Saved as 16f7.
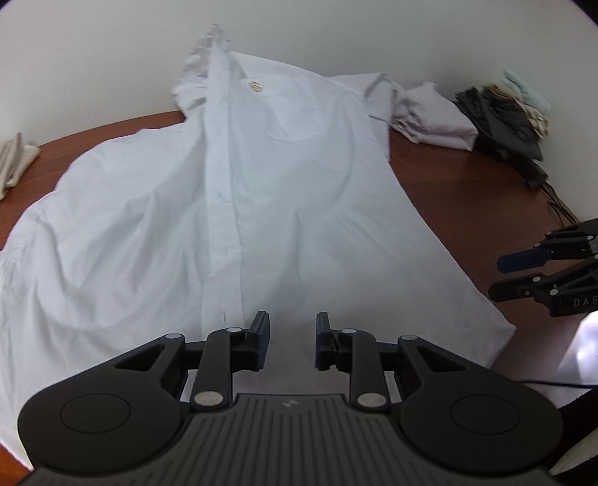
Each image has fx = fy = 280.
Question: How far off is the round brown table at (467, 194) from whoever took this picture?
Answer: 44.1 cm

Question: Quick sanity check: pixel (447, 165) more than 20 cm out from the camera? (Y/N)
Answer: Y

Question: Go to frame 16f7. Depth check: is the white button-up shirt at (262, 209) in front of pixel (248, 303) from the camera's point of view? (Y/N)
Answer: N

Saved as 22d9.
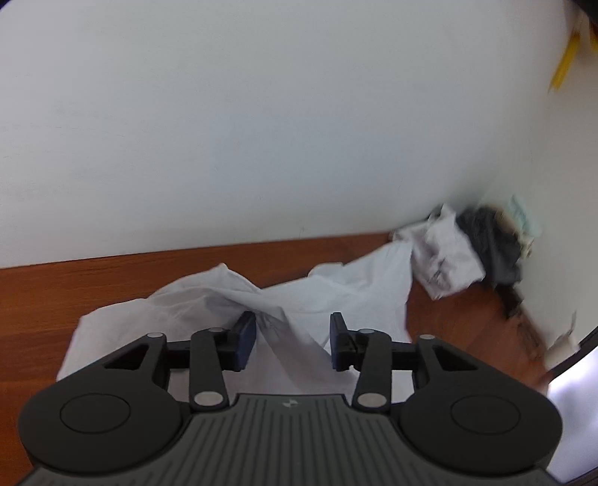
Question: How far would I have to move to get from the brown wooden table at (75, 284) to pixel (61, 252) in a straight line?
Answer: 5.3 cm

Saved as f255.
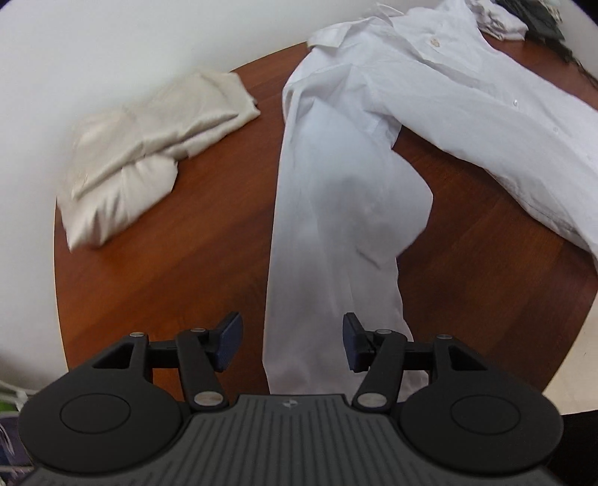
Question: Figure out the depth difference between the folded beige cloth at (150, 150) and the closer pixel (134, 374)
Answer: 26.6 cm

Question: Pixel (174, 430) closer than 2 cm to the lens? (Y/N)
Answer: N

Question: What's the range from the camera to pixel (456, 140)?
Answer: 30.7 cm

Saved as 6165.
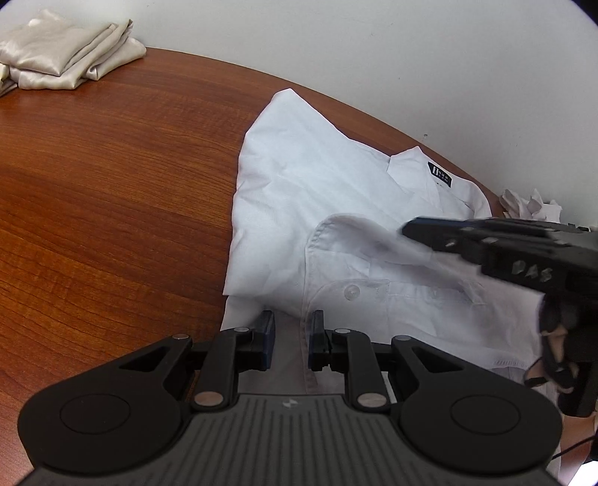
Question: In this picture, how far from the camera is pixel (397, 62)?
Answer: 36.4 cm

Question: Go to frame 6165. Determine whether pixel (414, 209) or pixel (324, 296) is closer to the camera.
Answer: Pixel (324, 296)

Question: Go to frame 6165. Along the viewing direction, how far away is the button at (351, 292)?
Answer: 17.8 cm

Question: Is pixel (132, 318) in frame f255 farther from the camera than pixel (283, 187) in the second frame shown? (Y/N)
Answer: N

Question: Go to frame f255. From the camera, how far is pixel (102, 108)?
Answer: 38.7 cm

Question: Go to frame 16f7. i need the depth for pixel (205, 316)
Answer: 22.5 cm

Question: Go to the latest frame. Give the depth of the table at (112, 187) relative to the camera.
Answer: 17.9 cm

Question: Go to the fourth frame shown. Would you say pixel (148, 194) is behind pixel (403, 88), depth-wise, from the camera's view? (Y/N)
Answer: N

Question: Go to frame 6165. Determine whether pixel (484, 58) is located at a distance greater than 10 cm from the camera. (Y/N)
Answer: Y

